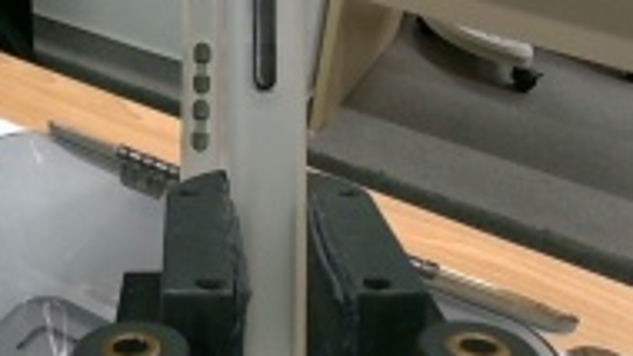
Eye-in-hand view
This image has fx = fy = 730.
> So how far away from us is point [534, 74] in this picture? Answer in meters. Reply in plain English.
It's about 1.87 meters away.
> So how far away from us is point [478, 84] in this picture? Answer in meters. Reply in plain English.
It's about 1.88 meters away.
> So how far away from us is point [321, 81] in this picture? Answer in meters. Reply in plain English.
It's about 1.55 meters away.
